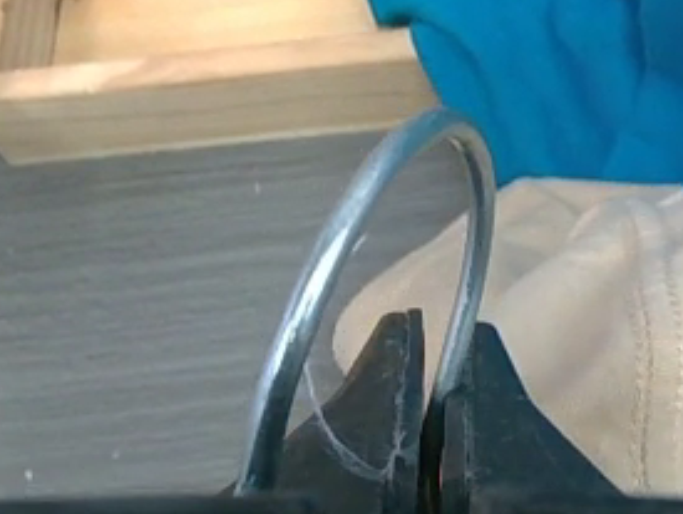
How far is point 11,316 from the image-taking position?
45.0cm

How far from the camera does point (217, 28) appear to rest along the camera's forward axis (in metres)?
0.495

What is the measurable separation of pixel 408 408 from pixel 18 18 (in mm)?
418

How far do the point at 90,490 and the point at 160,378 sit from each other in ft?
0.171

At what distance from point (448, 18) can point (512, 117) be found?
2.09 inches

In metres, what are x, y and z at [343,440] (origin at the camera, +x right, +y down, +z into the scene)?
(0.000, 0.018, 0.098)

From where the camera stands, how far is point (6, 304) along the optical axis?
17.86 inches

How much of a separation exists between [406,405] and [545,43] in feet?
0.953

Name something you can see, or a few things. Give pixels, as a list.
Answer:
- hanger (368,232)

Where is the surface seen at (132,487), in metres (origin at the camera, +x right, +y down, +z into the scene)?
(-0.083, 0.093, 0.404)

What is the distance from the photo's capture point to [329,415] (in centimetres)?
10.6

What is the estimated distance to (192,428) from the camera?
41.0 cm

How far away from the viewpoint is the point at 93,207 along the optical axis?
0.467 meters

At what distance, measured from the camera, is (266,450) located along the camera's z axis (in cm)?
9.5

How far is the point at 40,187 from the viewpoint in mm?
477
